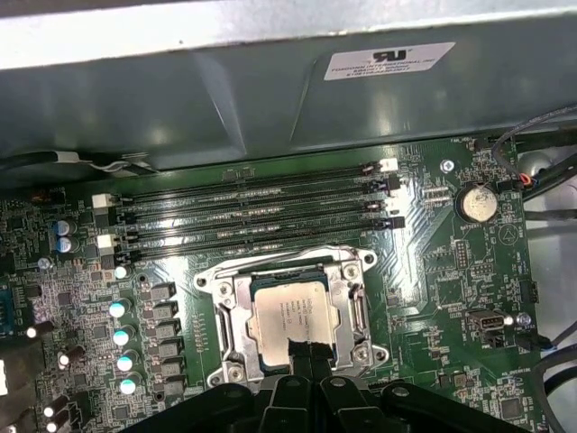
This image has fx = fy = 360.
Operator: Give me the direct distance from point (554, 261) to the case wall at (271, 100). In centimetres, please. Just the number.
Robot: 21.9
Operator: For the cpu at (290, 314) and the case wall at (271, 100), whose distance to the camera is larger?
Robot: cpu
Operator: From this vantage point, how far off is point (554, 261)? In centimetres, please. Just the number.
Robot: 22.6
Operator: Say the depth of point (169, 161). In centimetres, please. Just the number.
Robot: 19.1
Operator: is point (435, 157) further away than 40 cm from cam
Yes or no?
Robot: no
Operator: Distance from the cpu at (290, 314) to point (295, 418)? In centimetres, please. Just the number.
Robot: 10.8
